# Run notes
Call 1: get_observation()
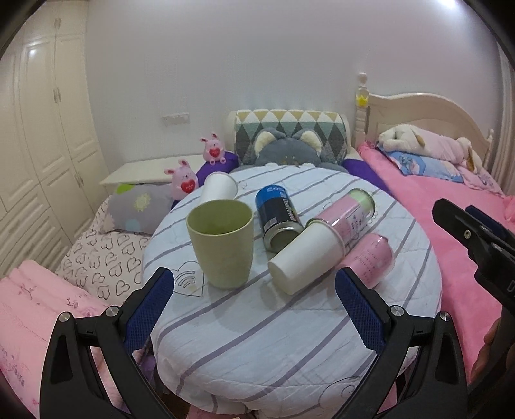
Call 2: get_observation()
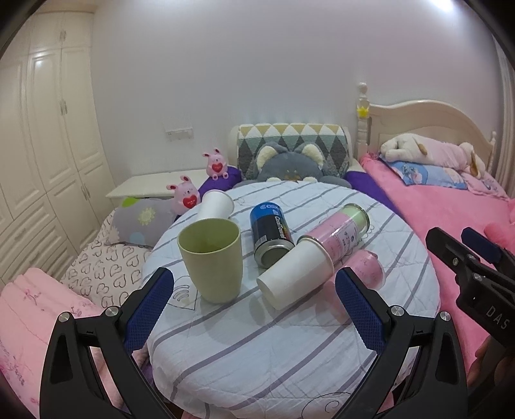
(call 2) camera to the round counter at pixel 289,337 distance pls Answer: approximately 20.7 cm
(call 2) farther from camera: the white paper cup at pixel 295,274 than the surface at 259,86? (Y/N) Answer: N
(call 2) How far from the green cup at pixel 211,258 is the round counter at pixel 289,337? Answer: approximately 13.9 cm
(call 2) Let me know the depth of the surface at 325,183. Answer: approximately 56.0 cm
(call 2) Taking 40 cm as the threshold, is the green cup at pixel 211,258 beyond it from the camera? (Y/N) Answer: N
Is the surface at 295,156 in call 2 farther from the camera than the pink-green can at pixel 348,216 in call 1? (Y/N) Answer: Y
